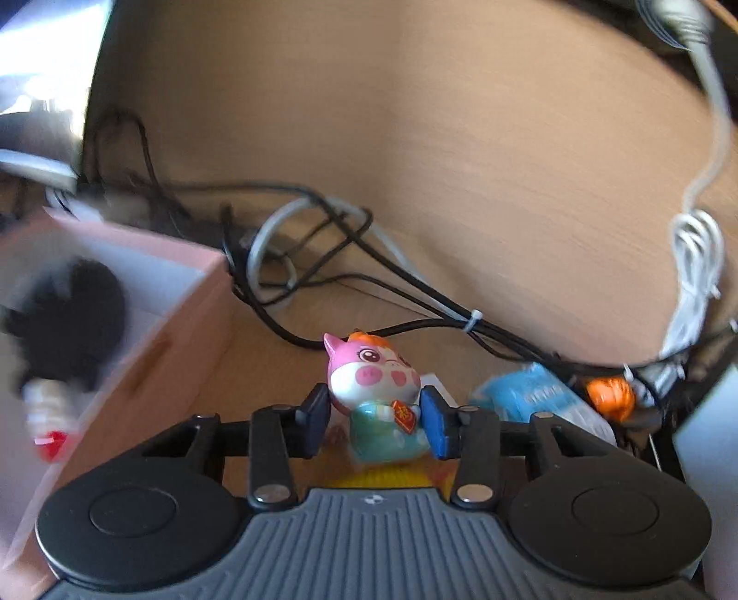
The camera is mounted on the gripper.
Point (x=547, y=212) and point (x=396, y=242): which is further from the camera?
Point (x=396, y=242) is the more distant one.
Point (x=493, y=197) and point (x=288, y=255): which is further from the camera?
Point (x=288, y=255) is the more distant one.
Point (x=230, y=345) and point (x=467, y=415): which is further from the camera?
Point (x=230, y=345) is the more distant one.
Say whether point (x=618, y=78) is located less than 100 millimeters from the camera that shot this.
no
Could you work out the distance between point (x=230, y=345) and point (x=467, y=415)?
About 177 millimeters apart.
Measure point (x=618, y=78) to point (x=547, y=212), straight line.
approx 130 millimeters
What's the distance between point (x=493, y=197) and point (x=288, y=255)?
Just about 179 millimeters.
